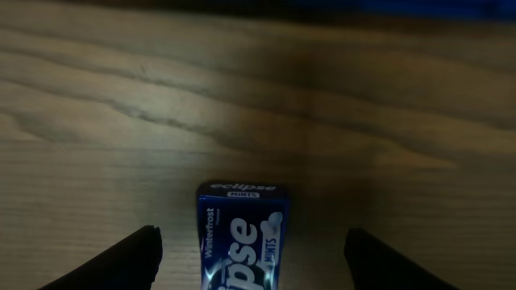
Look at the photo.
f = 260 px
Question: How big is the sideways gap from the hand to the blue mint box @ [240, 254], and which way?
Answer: Left 1.0 centimeters.

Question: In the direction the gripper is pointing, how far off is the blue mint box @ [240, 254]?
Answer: 1.6 centimeters.

